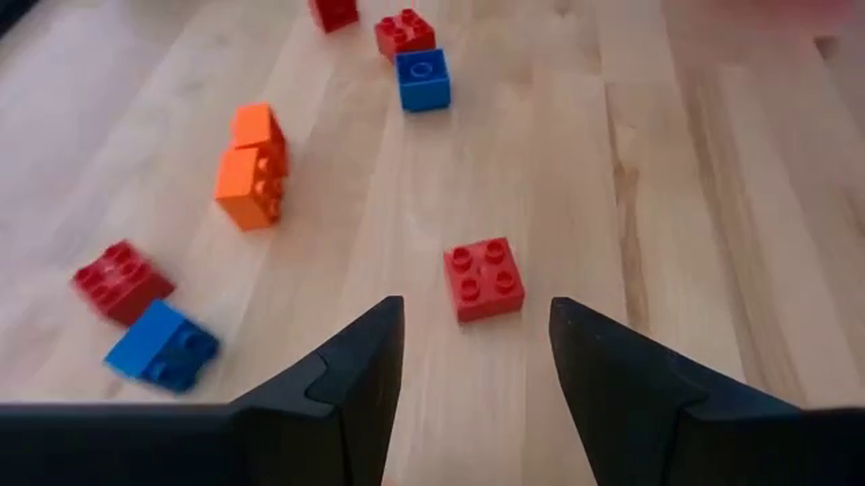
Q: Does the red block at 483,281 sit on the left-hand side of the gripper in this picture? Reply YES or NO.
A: NO
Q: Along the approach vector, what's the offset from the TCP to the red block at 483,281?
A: 8.9 centimetres
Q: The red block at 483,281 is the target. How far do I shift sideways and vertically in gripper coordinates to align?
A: right: 1.1 centimetres, down: 2.8 centimetres
